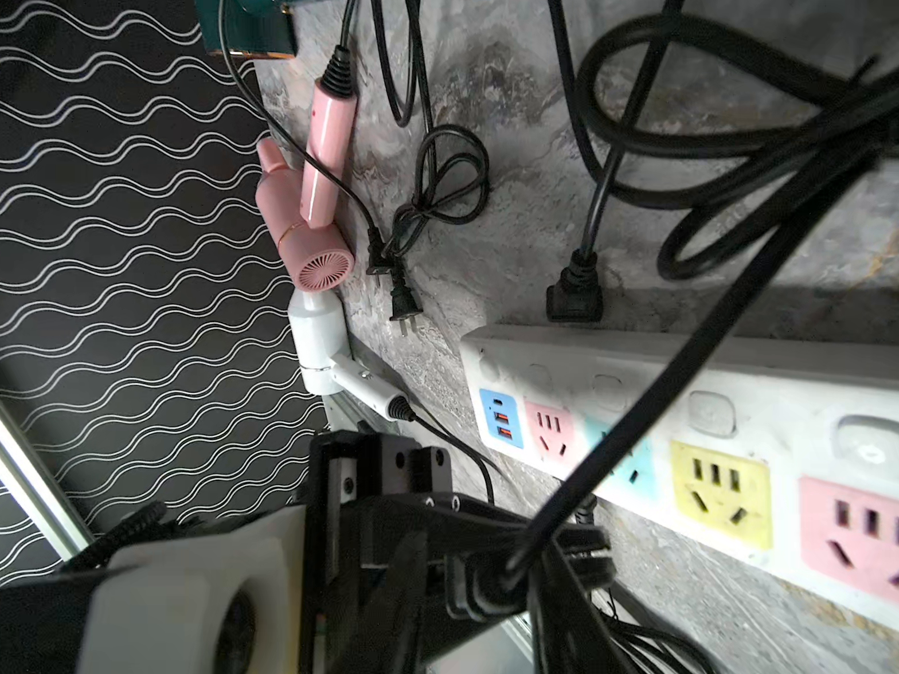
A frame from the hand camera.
Q: which direction should the robot hand go, and how much, to face the black plug seen at (574, 297) straight on
[centimeters] Just the number. Count right and down as positive.
A: [4.6, -1.8]
Q: Where is the white power strip relative to my fingertips, in my own frame? [centimeters] Just the number. Count right and down and forward as positive.
A: [10.9, -1.8, 2.0]
Q: Give the along-axis distance from the fingertip plane to the black plug seen at (574, 297). [centimeters] Just the number.
A: 12.0
